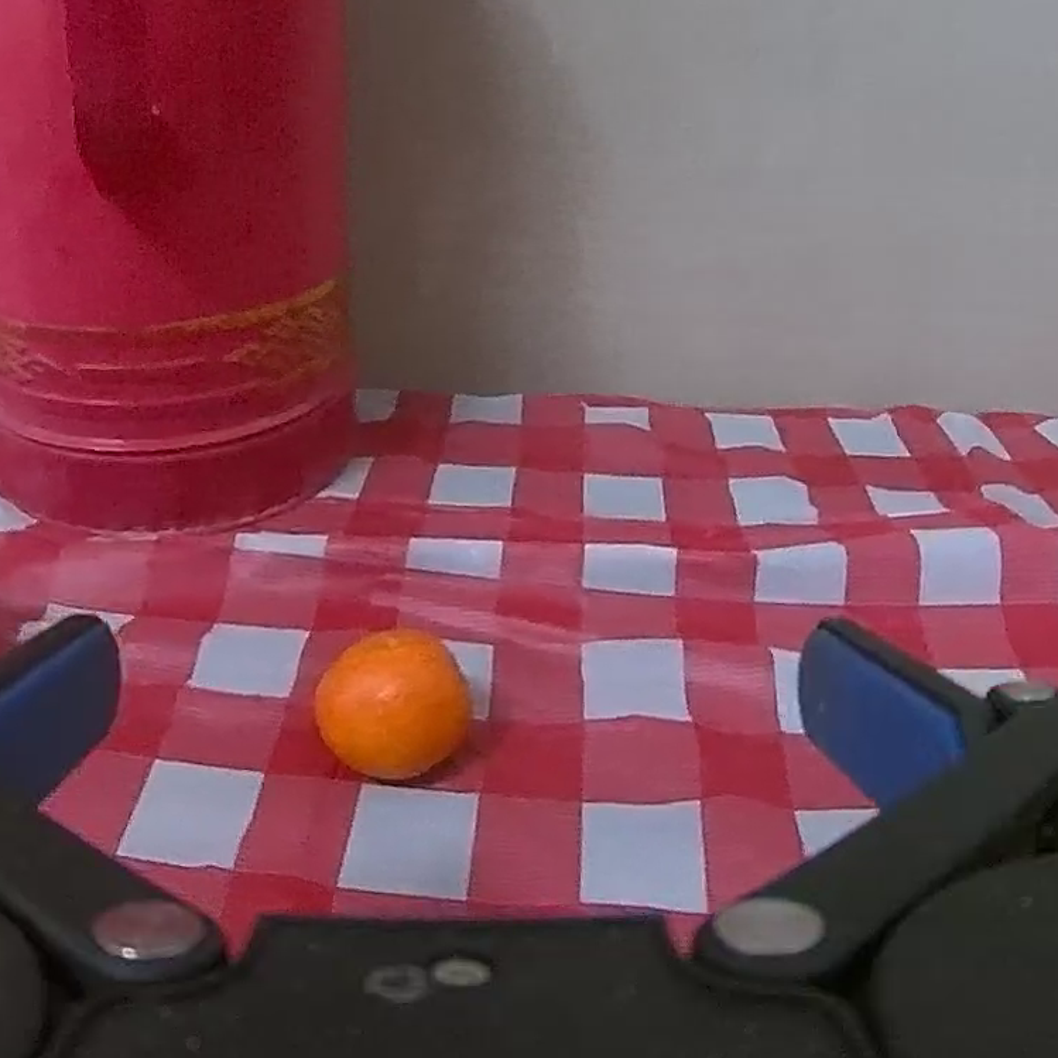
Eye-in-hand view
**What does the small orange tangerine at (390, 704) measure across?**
I'd estimate 4.0 cm.

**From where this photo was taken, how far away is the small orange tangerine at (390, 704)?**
The small orange tangerine at (390, 704) sits about 24.8 cm away.

